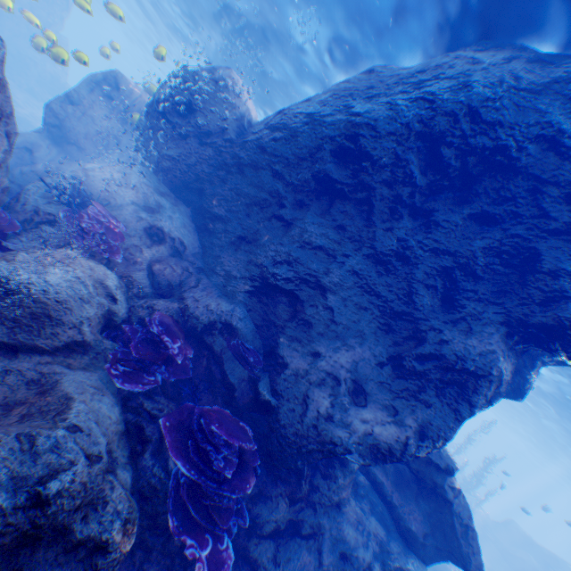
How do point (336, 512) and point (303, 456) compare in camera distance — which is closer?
point (303, 456)

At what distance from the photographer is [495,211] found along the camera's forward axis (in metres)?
6.04

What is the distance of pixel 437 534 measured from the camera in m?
6.55

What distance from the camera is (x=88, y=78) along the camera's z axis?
34.6 ft

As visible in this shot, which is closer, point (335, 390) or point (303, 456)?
point (303, 456)

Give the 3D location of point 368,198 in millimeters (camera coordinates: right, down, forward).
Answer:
(1887, -1989, 6527)

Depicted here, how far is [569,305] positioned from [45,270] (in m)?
8.59

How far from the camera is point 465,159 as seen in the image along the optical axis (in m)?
5.93

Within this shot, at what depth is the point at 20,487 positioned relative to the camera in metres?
2.50

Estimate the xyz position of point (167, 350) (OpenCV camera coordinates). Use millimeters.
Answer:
(-2070, 1133, 5000)

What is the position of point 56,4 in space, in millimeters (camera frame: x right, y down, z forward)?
(-20377, -25064, 25422)

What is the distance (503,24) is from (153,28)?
3506 cm

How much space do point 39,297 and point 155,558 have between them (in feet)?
13.9

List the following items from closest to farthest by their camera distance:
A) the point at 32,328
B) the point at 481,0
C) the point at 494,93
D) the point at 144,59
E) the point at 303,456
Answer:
the point at 32,328 → the point at 303,456 → the point at 494,93 → the point at 481,0 → the point at 144,59

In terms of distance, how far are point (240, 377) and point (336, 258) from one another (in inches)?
134

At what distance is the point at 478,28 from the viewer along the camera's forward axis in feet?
21.7

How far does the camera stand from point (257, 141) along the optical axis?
7137 millimetres

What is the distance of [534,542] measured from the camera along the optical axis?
85.1 feet

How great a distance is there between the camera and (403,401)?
5695 mm

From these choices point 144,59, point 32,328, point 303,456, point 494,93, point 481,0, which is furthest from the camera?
point 144,59

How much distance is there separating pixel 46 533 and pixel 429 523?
7.61 m

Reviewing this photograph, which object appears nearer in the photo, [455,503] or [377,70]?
[455,503]

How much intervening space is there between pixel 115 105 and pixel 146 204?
264 inches
